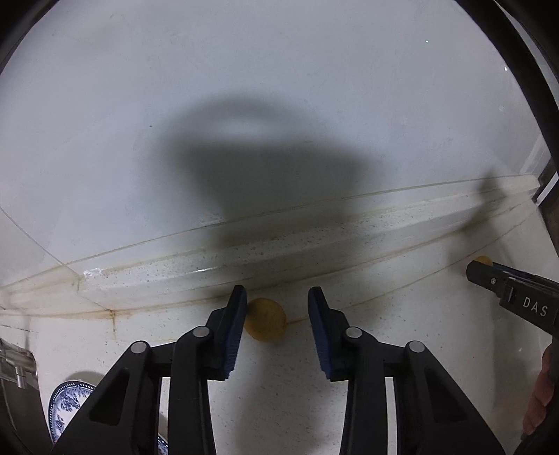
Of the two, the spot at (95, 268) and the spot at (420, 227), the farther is the spot at (420, 227).
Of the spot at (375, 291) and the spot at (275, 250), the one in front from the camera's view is the spot at (275, 250).
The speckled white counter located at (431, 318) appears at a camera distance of 0.128 m.
